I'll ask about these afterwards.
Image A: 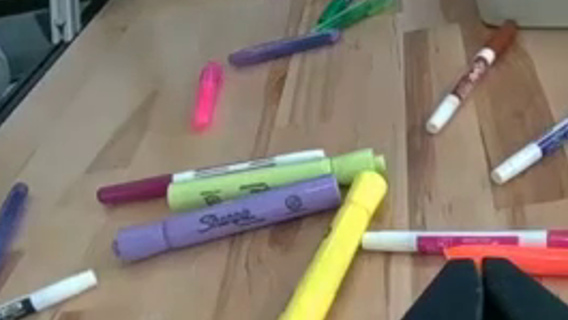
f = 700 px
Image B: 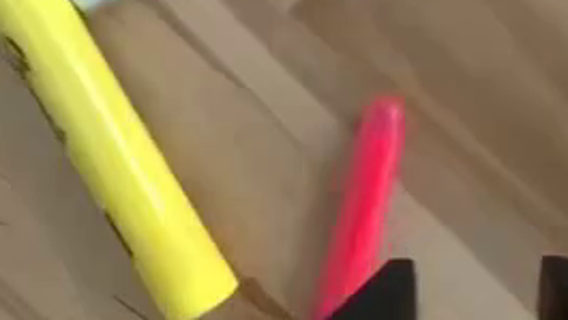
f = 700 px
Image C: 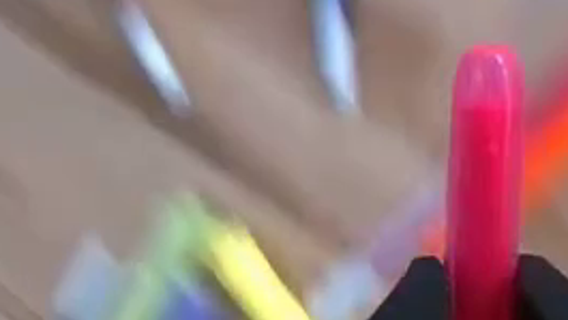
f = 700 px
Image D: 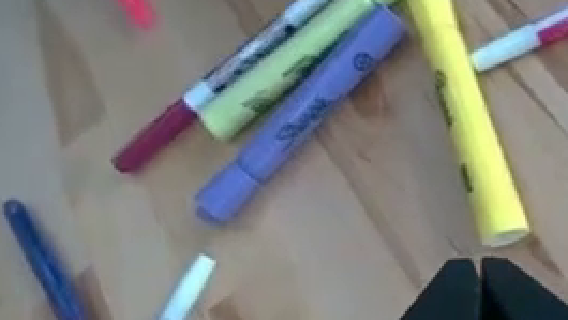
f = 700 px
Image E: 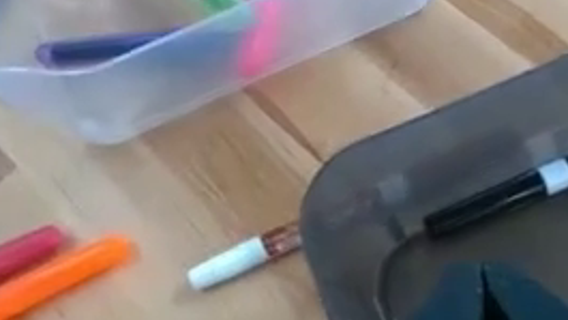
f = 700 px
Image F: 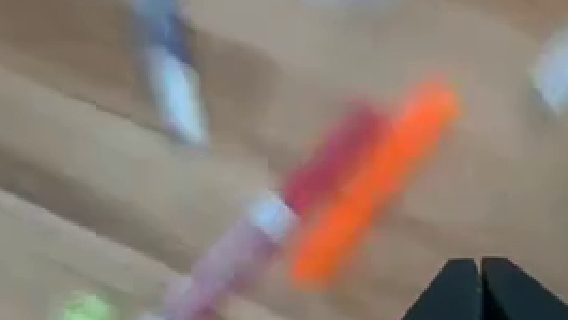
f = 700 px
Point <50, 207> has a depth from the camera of 29.1 cm.
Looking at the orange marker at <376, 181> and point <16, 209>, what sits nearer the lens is the orange marker at <376, 181>.
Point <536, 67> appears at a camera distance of 24.4 cm.
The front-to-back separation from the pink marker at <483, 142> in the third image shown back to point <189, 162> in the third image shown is 18.3 cm.
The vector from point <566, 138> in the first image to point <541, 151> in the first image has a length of 2.1 cm.
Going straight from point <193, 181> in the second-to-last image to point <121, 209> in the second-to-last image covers 3.1 cm.
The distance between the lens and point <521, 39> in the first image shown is 47.5 cm.
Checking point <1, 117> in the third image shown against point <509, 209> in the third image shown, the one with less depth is point <509, 209> in the third image shown.
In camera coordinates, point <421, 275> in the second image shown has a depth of 17.4 cm.
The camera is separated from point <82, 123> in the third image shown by 29.1 cm.
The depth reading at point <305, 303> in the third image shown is 25.2 cm.
